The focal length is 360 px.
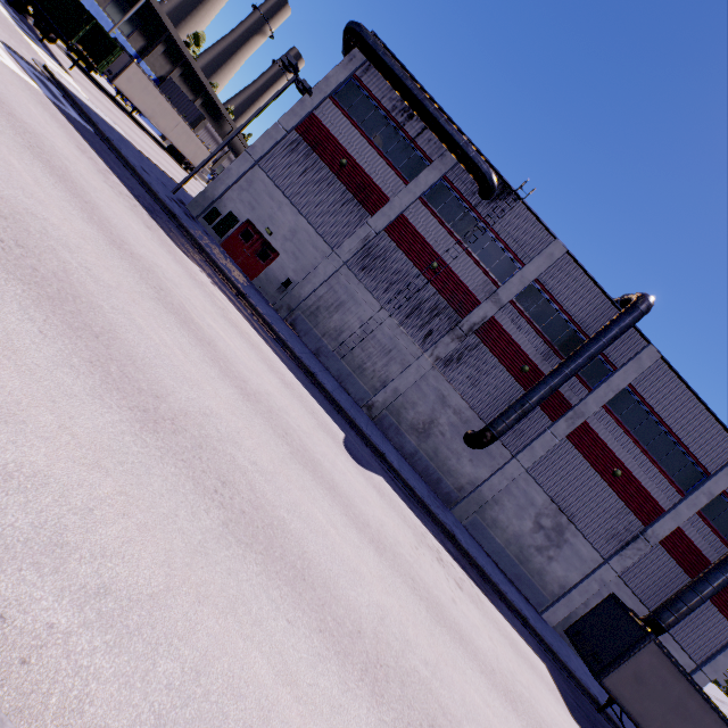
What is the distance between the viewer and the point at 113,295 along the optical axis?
719 centimetres

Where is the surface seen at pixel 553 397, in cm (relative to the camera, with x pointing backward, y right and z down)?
(-2119, 1102, 195)

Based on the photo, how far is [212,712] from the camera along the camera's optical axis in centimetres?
321

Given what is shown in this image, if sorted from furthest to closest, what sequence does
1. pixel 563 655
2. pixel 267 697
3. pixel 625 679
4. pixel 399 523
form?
pixel 563 655 → pixel 625 679 → pixel 399 523 → pixel 267 697

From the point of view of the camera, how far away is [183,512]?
15.1 feet

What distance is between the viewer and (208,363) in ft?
28.3

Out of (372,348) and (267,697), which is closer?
(267,697)

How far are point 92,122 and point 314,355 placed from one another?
15484 millimetres

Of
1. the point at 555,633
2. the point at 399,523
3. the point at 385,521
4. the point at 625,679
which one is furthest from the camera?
the point at 555,633

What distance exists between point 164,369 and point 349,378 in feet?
50.1

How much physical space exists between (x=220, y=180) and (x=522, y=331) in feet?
65.6

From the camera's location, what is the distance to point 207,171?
2146 inches

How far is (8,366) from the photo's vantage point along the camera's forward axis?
404 cm

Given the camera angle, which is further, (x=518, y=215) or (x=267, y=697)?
(x=518, y=215)

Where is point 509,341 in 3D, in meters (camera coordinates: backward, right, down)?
(-21.25, 8.47, -1.29)

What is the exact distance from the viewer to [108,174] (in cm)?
1357

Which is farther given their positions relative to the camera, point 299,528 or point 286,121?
point 286,121

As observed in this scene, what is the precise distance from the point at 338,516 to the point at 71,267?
24.0 feet

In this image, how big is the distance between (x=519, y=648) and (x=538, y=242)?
769 inches

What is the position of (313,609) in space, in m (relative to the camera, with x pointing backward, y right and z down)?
(-5.34, -0.74, 3.60)

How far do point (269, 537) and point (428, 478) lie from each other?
17.3m

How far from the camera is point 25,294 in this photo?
5.12 meters

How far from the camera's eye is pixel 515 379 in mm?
21266
